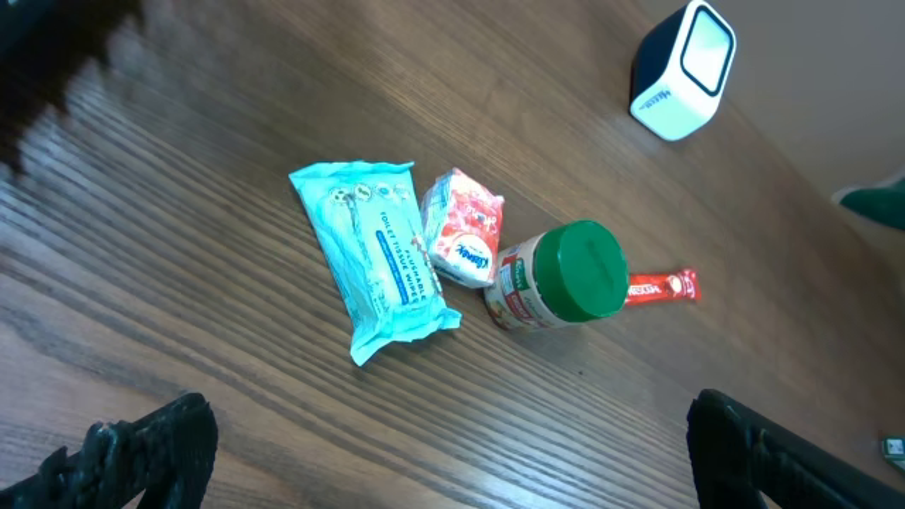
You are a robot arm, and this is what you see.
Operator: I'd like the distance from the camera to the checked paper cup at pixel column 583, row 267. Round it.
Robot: checked paper cup not visible
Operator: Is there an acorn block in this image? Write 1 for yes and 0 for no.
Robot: 0
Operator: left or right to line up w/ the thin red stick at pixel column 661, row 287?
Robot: right
